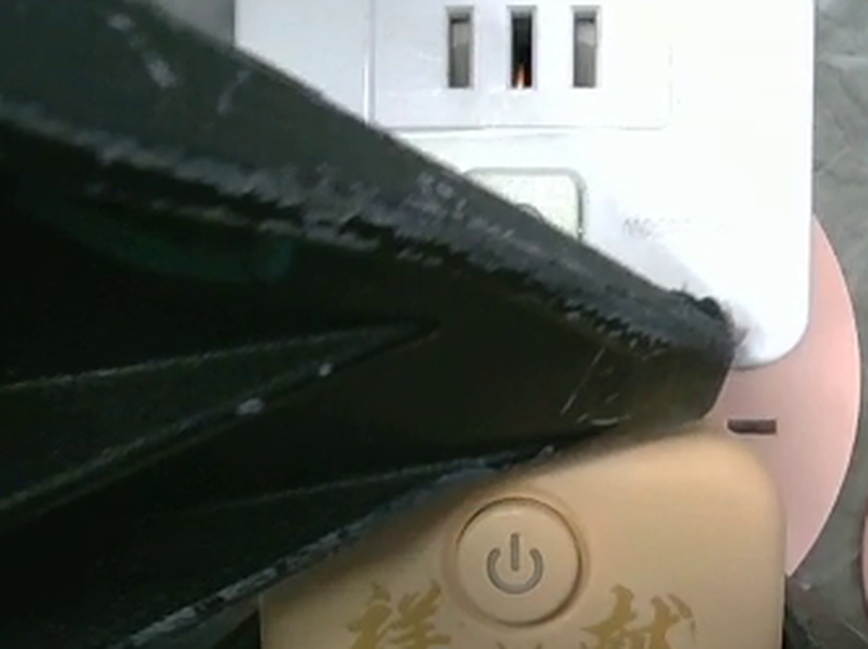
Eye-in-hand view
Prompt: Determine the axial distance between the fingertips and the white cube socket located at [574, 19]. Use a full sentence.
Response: Projected onto the approach axis, the distance from the fingertips to the white cube socket located at [574, 19] comes to 18 millimetres.

